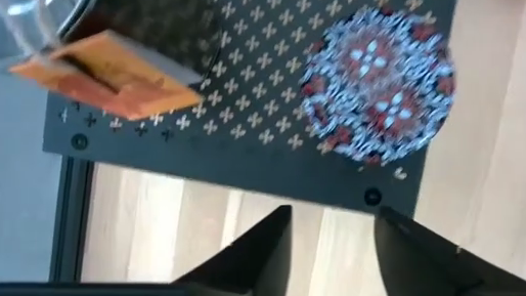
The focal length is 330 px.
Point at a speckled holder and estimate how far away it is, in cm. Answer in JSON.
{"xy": [377, 81], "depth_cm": 13.3}
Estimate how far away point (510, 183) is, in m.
0.296
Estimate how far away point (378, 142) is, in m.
0.135
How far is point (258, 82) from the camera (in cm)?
17.9
